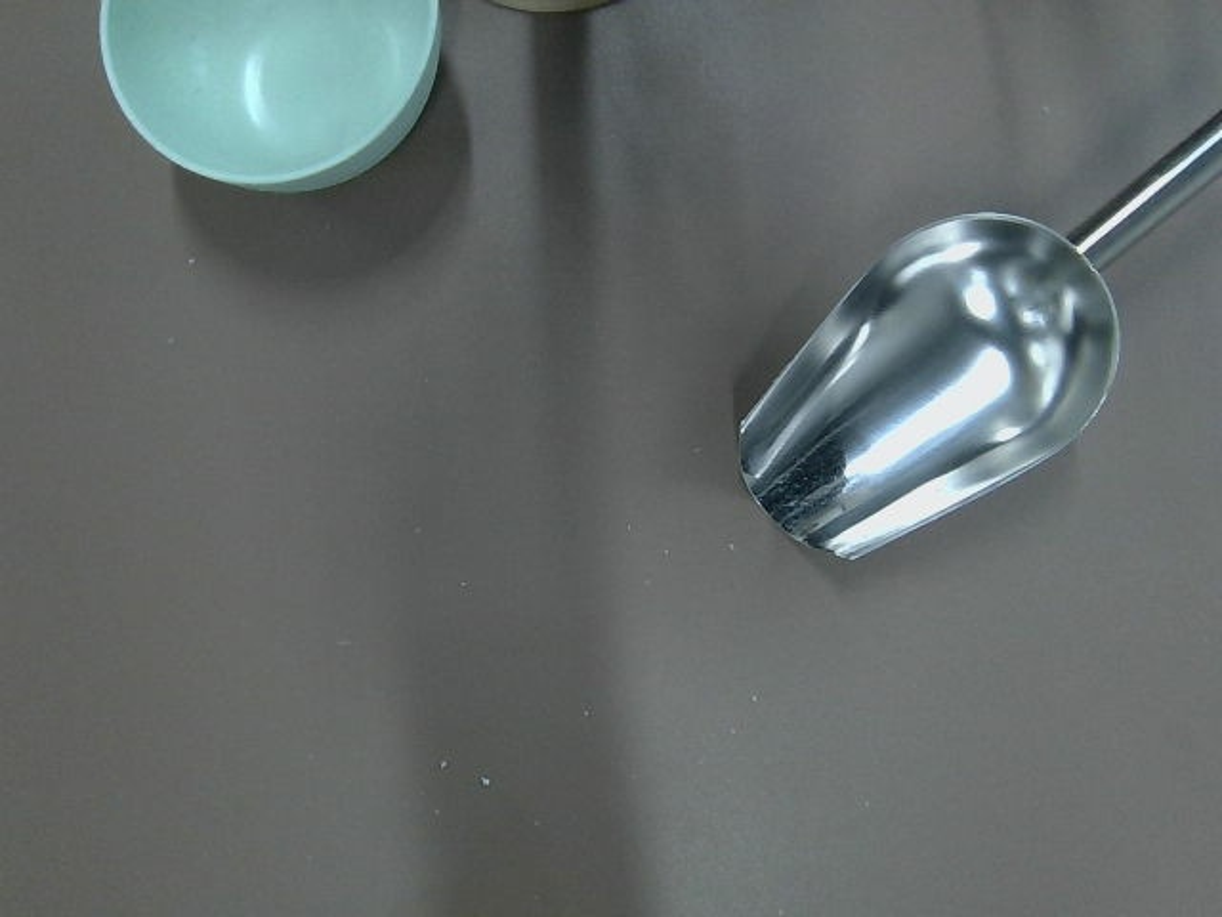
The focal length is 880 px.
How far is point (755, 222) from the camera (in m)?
0.378
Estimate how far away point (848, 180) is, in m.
0.375
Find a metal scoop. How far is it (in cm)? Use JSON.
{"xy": [938, 383], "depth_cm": 34.5}
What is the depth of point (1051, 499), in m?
0.363
